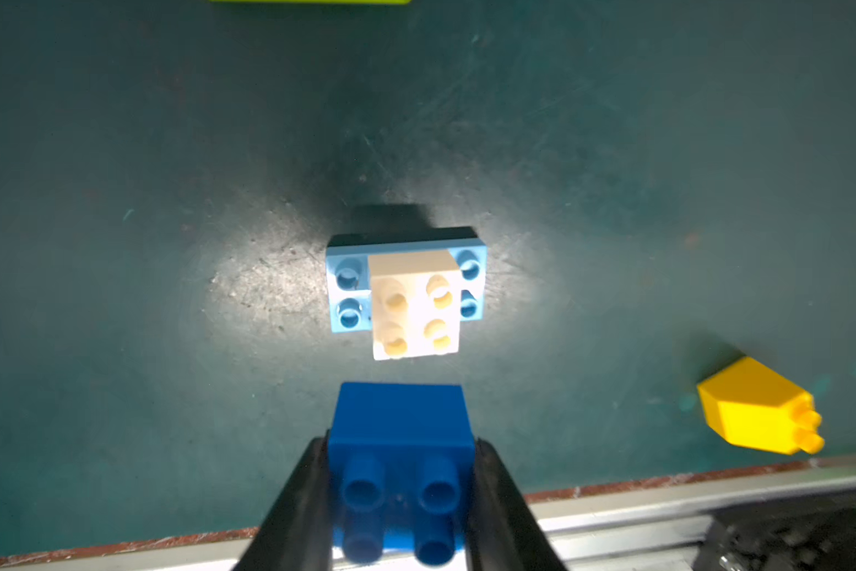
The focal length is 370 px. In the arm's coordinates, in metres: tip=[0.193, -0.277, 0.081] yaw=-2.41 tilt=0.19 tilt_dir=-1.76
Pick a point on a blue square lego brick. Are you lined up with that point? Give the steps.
Blue square lego brick: at (402, 436)
Going straight down, the gripper lands at: (401, 463)
Gap right in the picture ≈ -0.002 m
Gap up in the picture ≈ 0.020 m
Picture right, in the arm's axes = (cos(yaw), sin(yaw)) = (cos(-2.41), sin(-2.41)) = (-0.744, -0.668)
Picture up, in the arm's axes = (-sin(yaw), cos(yaw)) = (0.668, -0.744)
Move = gap right × picture right + gap up × picture up = -0.002 × (-0.744, -0.668) + 0.020 × (0.668, -0.744) = (0.015, -0.014) m
Target = tip + move = (0.193, -0.277) + (0.015, -0.014) = (0.208, -0.291) m
Distance to move = √(0.015² + (-0.014)²) = 0.021 m
Lined up (within 0.02 m)? 0.021 ≥ 0.02, so no
